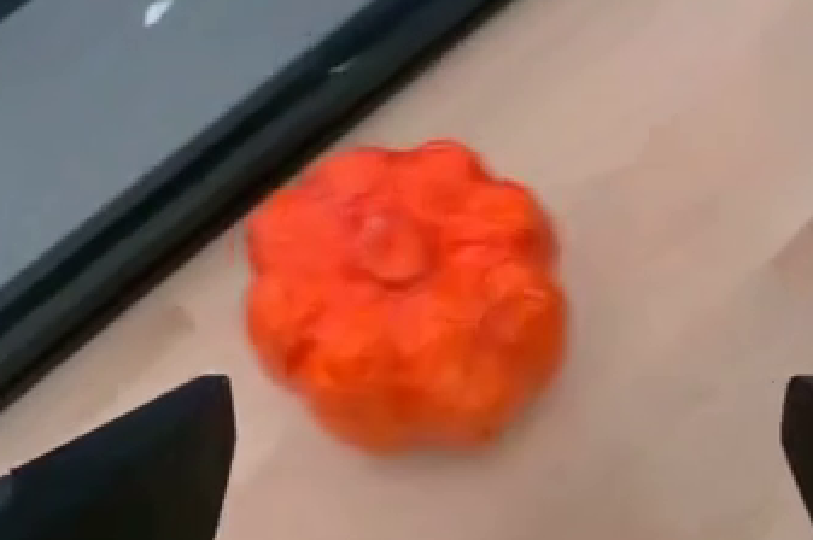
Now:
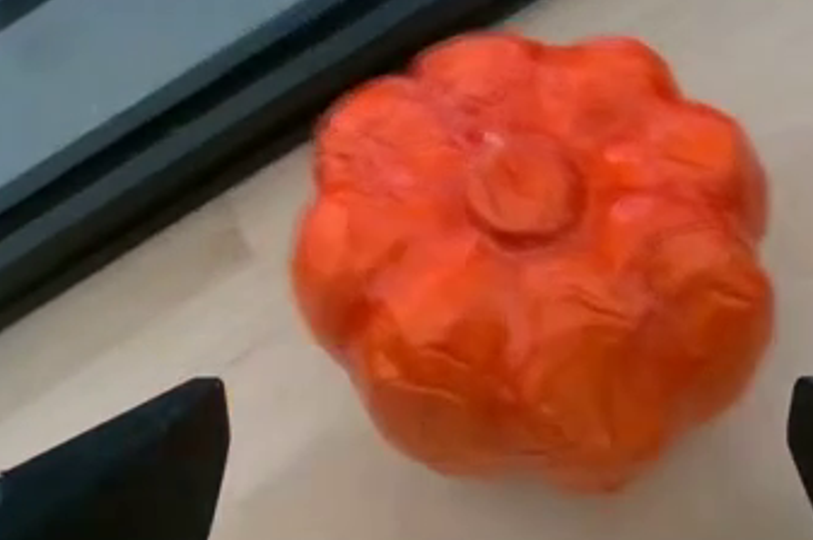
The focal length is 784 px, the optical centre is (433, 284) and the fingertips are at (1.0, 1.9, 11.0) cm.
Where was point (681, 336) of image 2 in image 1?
[508, 331]
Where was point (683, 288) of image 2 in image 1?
[505, 300]
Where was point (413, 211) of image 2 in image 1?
[325, 276]
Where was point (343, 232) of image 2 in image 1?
[281, 296]
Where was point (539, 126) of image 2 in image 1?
[399, 209]
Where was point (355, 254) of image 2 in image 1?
[291, 309]
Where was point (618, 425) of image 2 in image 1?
[479, 392]
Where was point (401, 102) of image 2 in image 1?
[304, 204]
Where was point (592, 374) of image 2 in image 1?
[457, 363]
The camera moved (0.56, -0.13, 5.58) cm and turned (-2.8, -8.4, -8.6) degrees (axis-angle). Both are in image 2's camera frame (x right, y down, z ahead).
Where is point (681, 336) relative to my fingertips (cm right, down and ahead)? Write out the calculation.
In image 1: (508, 331)
Lens distortion: small
With the camera's turn undone = (508, 331) rotated by (2.8, 8.4, 8.6) degrees = (621, 313)
Shift in x = 621 − 681 = -60 px
Pixels from centre = 621 − 433 = 188 px
Depth = (focal length × move right − pixels from centre × move ahead) ÷ shift = (784 × 0.56 − 188 × 5.58) ÷ (-60) = (439.04 − 1049.04) ÷ (-60) = -610 ÷ (-60) = 10.2 cm
Right of the camera = (x − centre x) × depth ÷ focal length = (681 − 433) × 10.2 ÷ 784 = 3.2 cm
Down from the camera = (y − centre y) × depth ÷ focal length = (336 − 284) × 10.2 ÷ 784 = 0.7 cm
Offset = (right, down, depth) − fingertips = (3.2, 0.7, 10.2) − (1.0, 1.9, 11.0) = (2.2, -1.2, -0.8) cm
Would the fingertips close on that exact spot? maybe
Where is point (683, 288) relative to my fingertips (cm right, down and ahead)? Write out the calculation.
In image 1: (505, 300)
Lens distortion: small
With the camera's turn undone = (505, 300) rotated by (2.8, 8.4, 8.6) degrees = (623, 281)
Shift in x = 623 − 683 = -60 px
Pixels from centre = 623 − 433 = 190 px
Depth = (focal length × move right − pixels from centre × move ahead) ÷ shift = (784 × 0.56 − 190 × 5.58) ÷ (-60) = (439.04 − 1060.2) ÷ (-60) = -621.16 ÷ (-60) = 10.4 cm
Right of the camera = (x − centre x) × depth ÷ focal length = (683 − 433) × 10.4 ÷ 784 = 3.3 cm
Down from the camera = (y − centre y) × depth ÷ focal length = (288 − 284) × 10.4 ÷ 784 = 0.1 cm
Offset = (right, down, depth) − fingertips = (3.3, 0.1, 10.4) − (1.0, 1.9, 11.0) = (2.3, -1.8, -0.6) cm
Would the fingertips close on that exact spot? no
